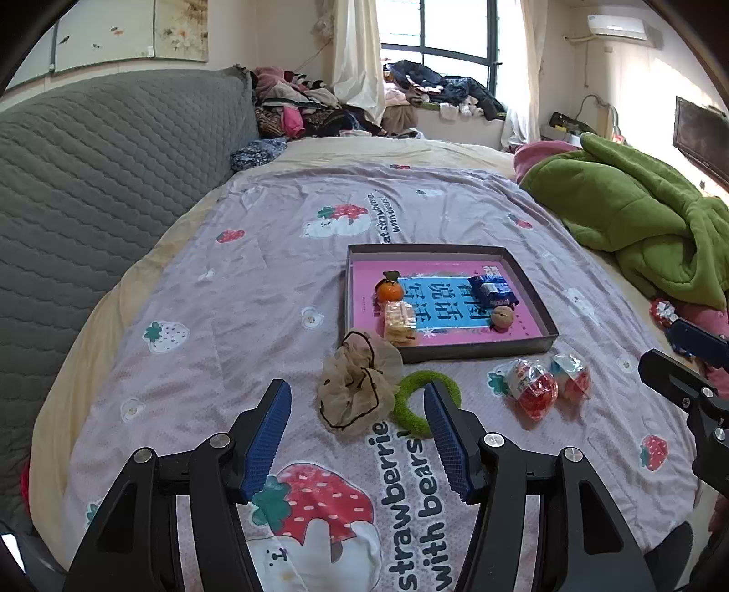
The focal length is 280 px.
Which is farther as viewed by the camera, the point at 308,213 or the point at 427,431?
the point at 308,213

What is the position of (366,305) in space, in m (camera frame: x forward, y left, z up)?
(0.414, -0.009, 0.010)

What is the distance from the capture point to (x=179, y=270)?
478mm

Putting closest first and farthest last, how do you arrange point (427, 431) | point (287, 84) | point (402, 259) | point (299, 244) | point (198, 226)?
point (427, 431), point (402, 259), point (299, 244), point (198, 226), point (287, 84)

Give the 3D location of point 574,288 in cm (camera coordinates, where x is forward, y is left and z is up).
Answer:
(43.7, -42.3, 4.7)

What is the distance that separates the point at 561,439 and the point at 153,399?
1.624 ft

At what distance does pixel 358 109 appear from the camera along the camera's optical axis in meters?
1.817

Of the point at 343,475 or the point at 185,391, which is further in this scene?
the point at 185,391

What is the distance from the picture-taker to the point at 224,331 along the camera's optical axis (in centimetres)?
37.0

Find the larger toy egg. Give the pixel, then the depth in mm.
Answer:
[533, 387], 253 mm

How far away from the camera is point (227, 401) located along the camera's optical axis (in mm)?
290

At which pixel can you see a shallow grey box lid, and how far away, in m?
(479, 353), 0.335 m

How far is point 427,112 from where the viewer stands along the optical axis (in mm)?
2181

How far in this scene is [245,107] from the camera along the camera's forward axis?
3.702 feet

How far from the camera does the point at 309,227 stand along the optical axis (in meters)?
0.575

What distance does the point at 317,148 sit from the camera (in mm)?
1247

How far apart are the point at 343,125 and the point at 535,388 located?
196.2cm

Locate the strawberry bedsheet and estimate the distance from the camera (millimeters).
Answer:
(228, 283), 447 millimeters

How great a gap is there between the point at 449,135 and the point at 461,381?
285.2 centimetres

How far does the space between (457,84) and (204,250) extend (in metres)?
2.936
